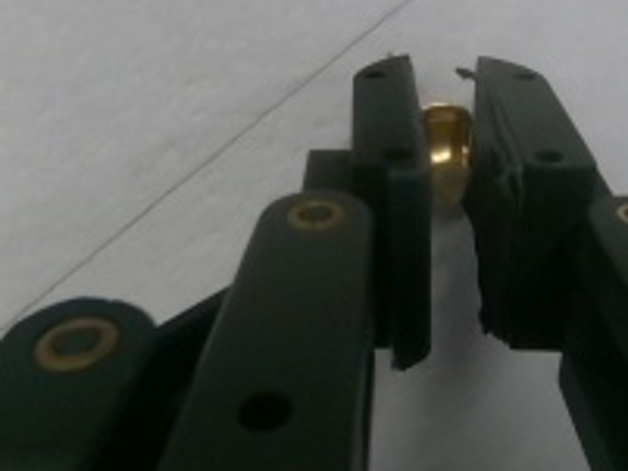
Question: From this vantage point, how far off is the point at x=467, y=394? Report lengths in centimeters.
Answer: approximately 10.7 cm

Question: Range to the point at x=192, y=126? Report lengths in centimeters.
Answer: approximately 11.0 cm

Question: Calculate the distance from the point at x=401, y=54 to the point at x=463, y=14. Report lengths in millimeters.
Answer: approximately 12 mm

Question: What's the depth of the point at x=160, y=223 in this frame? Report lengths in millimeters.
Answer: approximately 110 mm

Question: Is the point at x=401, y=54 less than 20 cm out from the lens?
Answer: yes

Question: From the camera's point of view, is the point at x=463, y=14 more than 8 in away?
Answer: no

